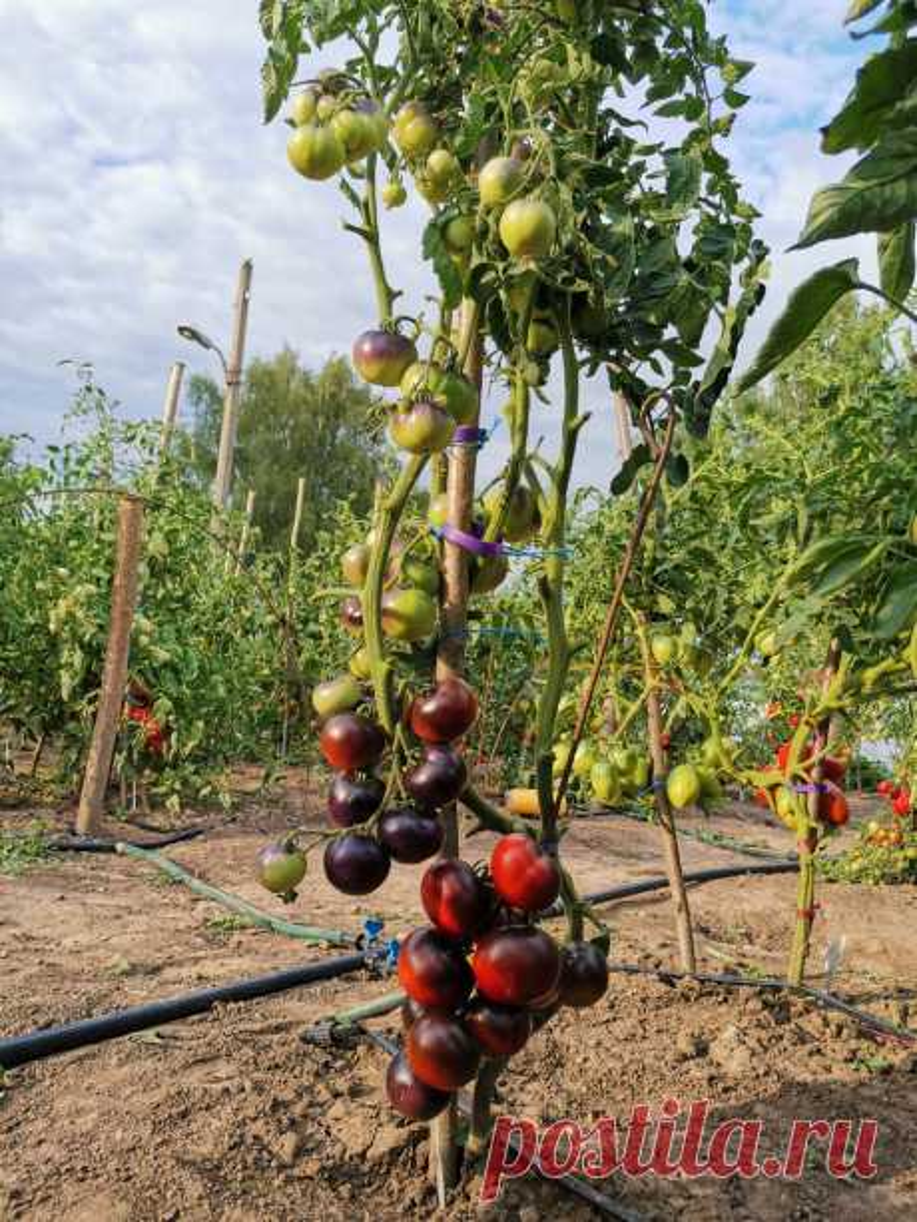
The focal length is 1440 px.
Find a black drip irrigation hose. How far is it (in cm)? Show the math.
Position in the image: (112, 844)
Edges: (48, 846), (208, 830)
Size in pixels = √((208 − 48)² + (846 − 830)²) = 161 px
Physical size ≈ 24.9 cm
Distance = focal length × physical size / size in pixels = 1440 × 24.9 / 161 = 222.7 cm
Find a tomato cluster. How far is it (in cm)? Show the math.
Position in the image: (483, 971)
Edges: (411, 1119), (543, 850)
Size in pixels = √((543 − 411)² + (1119 − 850)²) = 300 px
Physical size ≈ 21.1 cm
Distance = focal length × physical size / size in pixels = 1440 × 21.1 / 300 = 101.3 cm
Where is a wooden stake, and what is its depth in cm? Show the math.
Position in the image: (455, 668)
Edges: (439, 1203), (463, 309)
Size in pixels = √((463 − 439)² + (1203 − 309)²) = 894 px
Physical size ≈ 67.3 cm
Distance = focal length × physical size / size in pixels = 1440 × 67.3 / 894 = 108.4 cm
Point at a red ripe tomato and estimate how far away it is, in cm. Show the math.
Position in the image: (517, 965)
Edges: (475, 977), (559, 951)
Size in pixels = √((559 − 475)² + (977 − 951)²) = 88 px
Physical size ≈ 6.0 cm
Distance = focal length × physical size / size in pixels = 1440 × 6.0 / 88 = 98.2 cm
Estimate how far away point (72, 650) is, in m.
2.525
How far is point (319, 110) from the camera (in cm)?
102.8
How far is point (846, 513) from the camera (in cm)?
149.3
